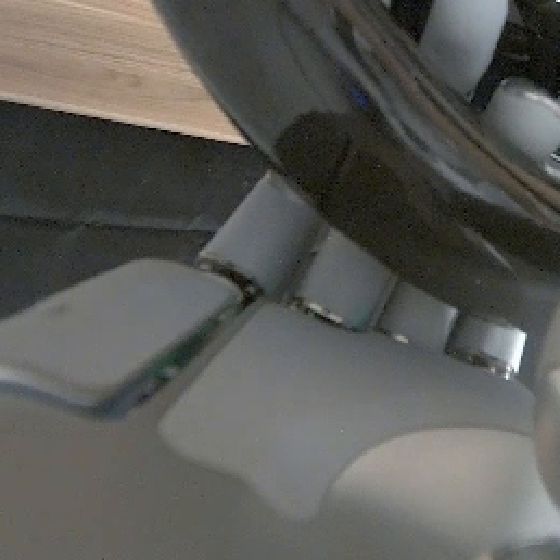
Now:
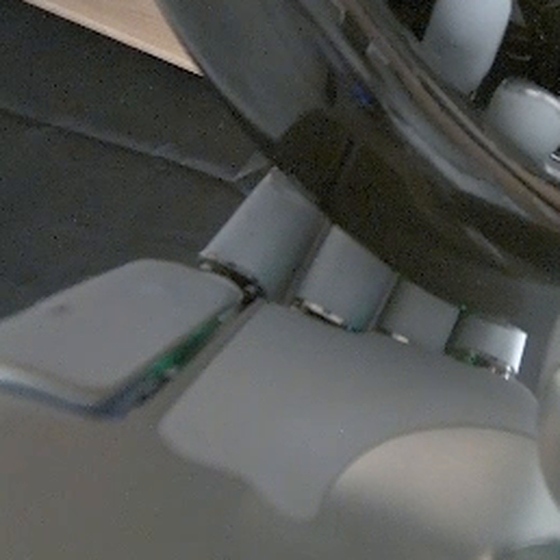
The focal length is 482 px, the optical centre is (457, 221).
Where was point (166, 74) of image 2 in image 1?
[183, 146]
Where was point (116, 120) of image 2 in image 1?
[144, 203]
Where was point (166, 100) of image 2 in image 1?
[187, 172]
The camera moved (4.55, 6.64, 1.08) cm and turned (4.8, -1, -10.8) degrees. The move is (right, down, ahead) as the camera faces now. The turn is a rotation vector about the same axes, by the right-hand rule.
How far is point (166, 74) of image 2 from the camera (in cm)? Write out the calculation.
Same point in image 1: (183, 146)
Lens distortion: small, but non-square pixels can throw off triangulation
Depth ≈ 57.3 cm
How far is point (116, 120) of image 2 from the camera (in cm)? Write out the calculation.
Same point in image 1: (144, 203)
Lens distortion: small, but non-square pixels can throw off triangulation
Depth ≈ 54.2 cm
